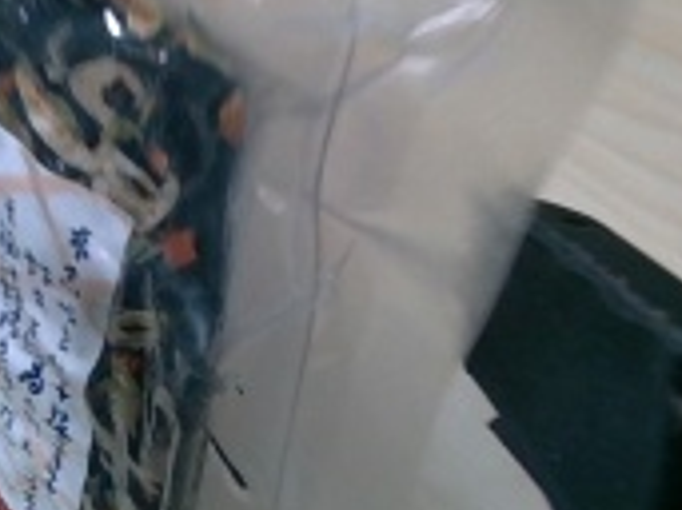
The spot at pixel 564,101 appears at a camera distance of 319 millimeters.
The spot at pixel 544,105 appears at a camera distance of 320 millimeters.
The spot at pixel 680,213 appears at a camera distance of 293 millimeters.
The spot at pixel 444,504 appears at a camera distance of 243 millimeters.
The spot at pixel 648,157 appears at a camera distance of 308 millimeters.
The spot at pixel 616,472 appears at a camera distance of 86 millimeters.
